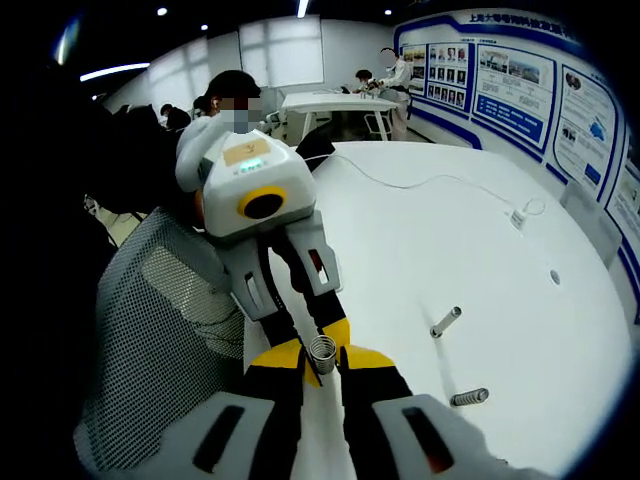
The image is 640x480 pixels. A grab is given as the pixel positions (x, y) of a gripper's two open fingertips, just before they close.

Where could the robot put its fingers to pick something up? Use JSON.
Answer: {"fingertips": [[441, 346], [446, 302]]}

